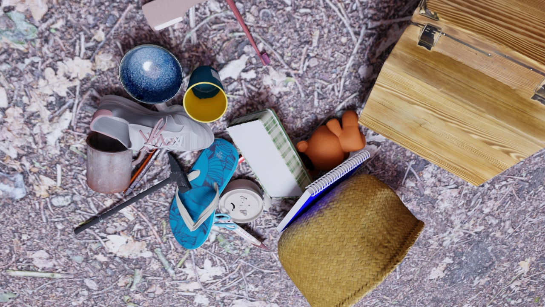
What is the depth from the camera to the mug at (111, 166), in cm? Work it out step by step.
Opposite edges: (106, 135), (106, 193)
Physical span across the view ≈ 12.3 cm
Span in the image = 193 - 135 = 58 px
Focal length ≈ 390 px
Depth = focal length × physical span / span in the image = 390 × 12.3 / 58 = 82.7 cm
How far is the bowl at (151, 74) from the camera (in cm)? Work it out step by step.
Opposite edges: (118, 74), (183, 74)
Physical span across the view ≈ 12.1 cm
Span in the image = 183 - 118 = 65 px
Depth = focal length × physical span / span in the image = 390 × 12.1 / 65 = 72.6 cm
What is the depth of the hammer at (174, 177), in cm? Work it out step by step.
Opposite edges: (75, 234), (173, 154)
Physical span across the view ≈ 28.8 cm
Span in the image = √((173 - 75)² + (234 - 154)²) = 127 px
Depth = focal length × physical span / span in the image = 390 × 28.8 / 127 = 88.4 cm
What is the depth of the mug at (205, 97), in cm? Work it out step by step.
Opposite edges: (205, 65), (205, 123)
Physical span across the view ≈ 10.8 cm
Span in the image = 123 - 65 = 58 px
Depth = focal length × physical span / span in the image = 390 × 10.8 / 58 = 72.6 cm
